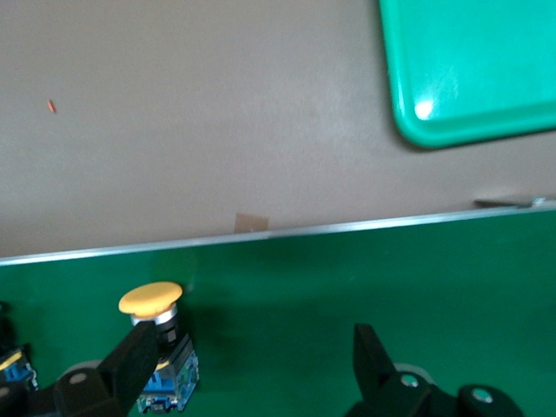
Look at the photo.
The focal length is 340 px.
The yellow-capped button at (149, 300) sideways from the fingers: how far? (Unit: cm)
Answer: 7.1 cm left.
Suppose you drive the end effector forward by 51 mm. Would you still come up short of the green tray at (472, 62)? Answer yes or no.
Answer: Yes.
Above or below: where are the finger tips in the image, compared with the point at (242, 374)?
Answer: Above.
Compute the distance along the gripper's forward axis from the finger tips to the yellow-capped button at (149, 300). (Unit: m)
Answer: 0.049 m.
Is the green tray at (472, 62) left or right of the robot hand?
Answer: Right.
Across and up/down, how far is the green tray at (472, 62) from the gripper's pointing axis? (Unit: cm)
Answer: 16.5 cm right, then 16.4 cm up.
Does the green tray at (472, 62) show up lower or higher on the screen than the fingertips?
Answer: Higher.
